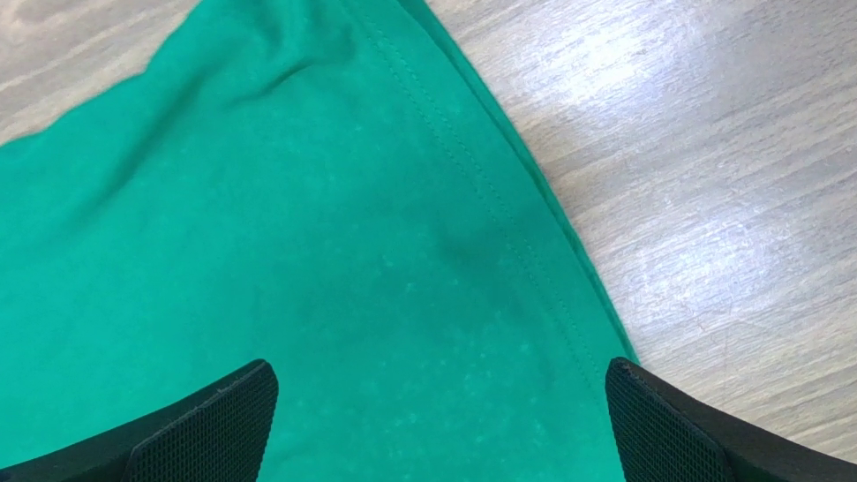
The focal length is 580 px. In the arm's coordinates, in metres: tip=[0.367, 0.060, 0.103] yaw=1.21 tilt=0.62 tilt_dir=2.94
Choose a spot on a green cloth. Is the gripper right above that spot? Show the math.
Green cloth: pixel (282, 207)
Going straight down, the gripper lands at: (472, 292)
Gap right in the image ≈ -0.076 m
Gap up in the image ≈ 0.035 m
Image right, in the arm's axes = (cos(yaw), sin(yaw)) = (cos(1.21), sin(1.21)) = (0.353, 0.936)
Image up, in the arm's axes = (-sin(yaw), cos(yaw)) = (-0.936, 0.353)
Move = gap right × image right + gap up × image up = -0.076 × (0.353, 0.936) + 0.035 × (-0.936, 0.353) = (-0.060, -0.059) m
Goal = tip + move = (0.367, 0.060) + (-0.060, -0.059) = (0.307, 0.001) m
Length of the move = √((-0.060)² + (-0.059)²) = 0.084 m
Lined up (within 0.02 m)? 0.084 ≥ 0.02, so no
